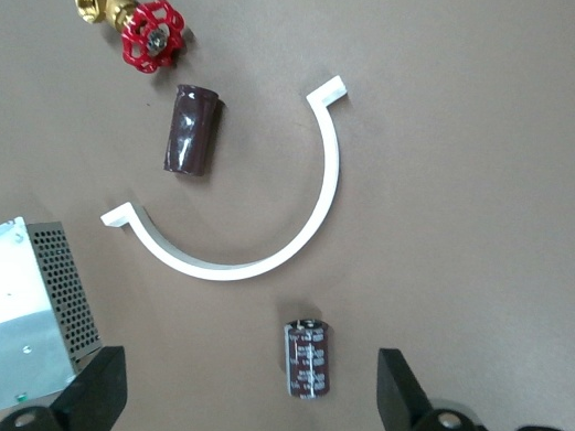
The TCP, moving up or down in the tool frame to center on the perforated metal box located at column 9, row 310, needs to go 2.5 cm down.
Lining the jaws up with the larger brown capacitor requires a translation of 5.0 cm to the left and 10.5 cm up.
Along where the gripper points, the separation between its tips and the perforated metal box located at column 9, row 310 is 14.8 cm.
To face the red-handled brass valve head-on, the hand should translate 7.7 cm to the left and 17.0 cm up.
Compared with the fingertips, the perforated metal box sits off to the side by 18.9 cm to the left.
